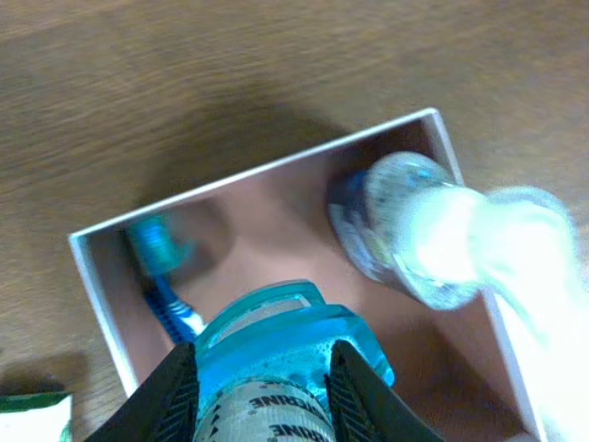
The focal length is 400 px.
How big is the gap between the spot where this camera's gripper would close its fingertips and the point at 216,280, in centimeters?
19.1

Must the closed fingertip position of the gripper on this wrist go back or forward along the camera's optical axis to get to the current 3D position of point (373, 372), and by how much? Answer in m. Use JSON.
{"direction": "back", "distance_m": 0.018}

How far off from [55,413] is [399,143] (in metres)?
0.27

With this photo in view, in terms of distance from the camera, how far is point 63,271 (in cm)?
26.7

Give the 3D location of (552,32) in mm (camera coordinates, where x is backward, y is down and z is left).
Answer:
(-320, -146, -200)

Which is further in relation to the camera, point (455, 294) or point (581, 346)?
point (581, 346)

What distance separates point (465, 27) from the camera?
0.31 metres

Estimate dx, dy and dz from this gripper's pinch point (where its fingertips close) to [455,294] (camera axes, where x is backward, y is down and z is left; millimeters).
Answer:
(-107, 2, -87)

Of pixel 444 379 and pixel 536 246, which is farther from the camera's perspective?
pixel 444 379

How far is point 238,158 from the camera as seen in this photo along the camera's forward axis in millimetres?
285

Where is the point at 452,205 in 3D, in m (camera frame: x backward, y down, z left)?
(-0.165, -0.006, -0.063)

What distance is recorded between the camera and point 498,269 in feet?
0.44

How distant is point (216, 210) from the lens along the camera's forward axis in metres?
0.28

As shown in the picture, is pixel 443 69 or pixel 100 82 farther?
pixel 443 69

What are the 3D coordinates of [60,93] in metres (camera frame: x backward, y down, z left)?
(-0.266, -0.089, 0.163)

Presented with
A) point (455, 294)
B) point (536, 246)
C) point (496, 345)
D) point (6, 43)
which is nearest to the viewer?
point (536, 246)

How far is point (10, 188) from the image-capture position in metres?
0.26

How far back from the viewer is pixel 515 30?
0.32m

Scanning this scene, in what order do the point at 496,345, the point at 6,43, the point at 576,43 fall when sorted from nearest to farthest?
the point at 496,345, the point at 6,43, the point at 576,43

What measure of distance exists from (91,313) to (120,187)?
91 mm

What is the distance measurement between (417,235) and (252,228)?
0.454 ft

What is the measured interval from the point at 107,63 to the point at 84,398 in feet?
0.78

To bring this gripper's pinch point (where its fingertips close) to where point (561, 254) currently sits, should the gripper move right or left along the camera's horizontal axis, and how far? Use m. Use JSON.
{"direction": "right", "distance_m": 0.093}

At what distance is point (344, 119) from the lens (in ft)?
0.97

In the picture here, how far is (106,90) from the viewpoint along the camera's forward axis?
0.27 m

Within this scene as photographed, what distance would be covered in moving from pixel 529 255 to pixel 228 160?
0.665 feet

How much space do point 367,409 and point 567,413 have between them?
1.152 ft
